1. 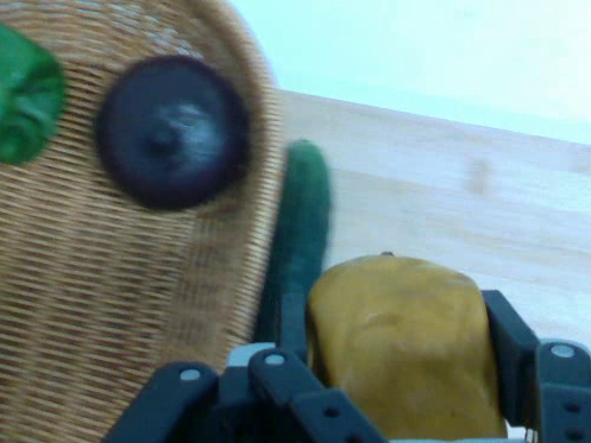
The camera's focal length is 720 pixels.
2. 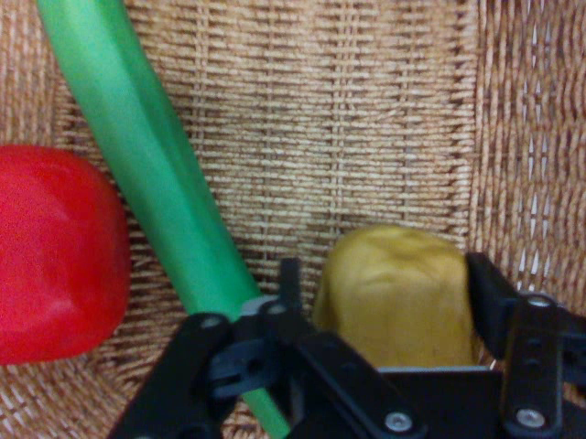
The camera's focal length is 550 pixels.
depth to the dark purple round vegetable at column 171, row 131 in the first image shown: 36 centimeters.
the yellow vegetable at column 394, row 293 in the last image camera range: 18 centimeters.
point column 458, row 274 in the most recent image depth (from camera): 18 centimeters.
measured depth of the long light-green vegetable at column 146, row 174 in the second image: 21 centimeters.
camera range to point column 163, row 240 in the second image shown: 21 centimeters.
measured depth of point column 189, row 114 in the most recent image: 23 centimeters.
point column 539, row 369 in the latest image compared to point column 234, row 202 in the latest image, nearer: Point column 539, row 369 in the latest image.
